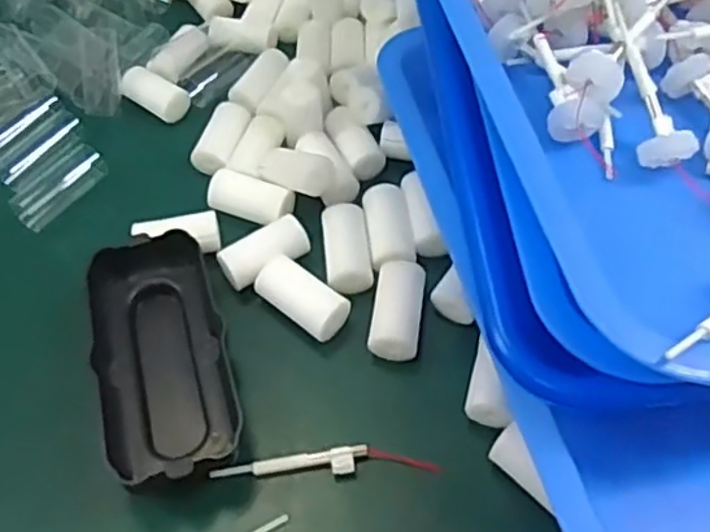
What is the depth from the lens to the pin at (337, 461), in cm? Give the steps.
Edges: (208, 477), (435, 464)
True span across the line of sight ≈ 8.8 cm
Span in pixels = √((435 − 208)² + (477 − 464)²) = 227 px
Focal length ≈ 750 px
Depth = focal length × true span ÷ span in pixels = 750 × 8.8 ÷ 227 = 29.1 cm
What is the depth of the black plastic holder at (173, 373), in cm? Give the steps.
Edges: (139, 241), (186, 477)
True span across the line of sight ≈ 10.2 cm
Span in pixels = √((186 − 139)² + (477 − 241)²) = 241 px
Depth = focal length × true span ÷ span in pixels = 750 × 10.2 ÷ 241 = 31.7 cm
